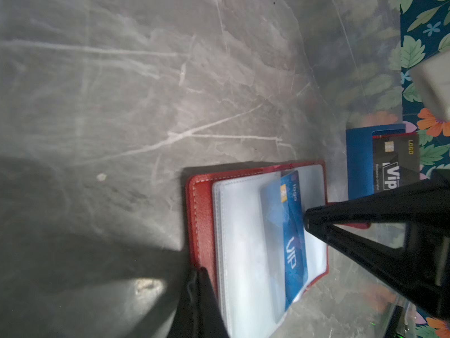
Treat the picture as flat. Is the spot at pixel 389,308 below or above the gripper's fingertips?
below
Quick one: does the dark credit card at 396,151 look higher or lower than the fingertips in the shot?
higher
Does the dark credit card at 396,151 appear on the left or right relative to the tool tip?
right
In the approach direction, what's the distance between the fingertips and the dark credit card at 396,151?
14.1 centimeters
